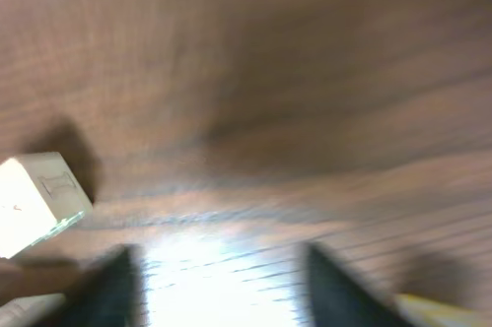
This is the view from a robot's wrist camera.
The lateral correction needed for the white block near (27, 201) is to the left.
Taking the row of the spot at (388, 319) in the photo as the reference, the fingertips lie above it.
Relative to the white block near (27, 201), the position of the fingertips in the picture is lower.
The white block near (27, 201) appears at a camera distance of 12.4 centimeters.
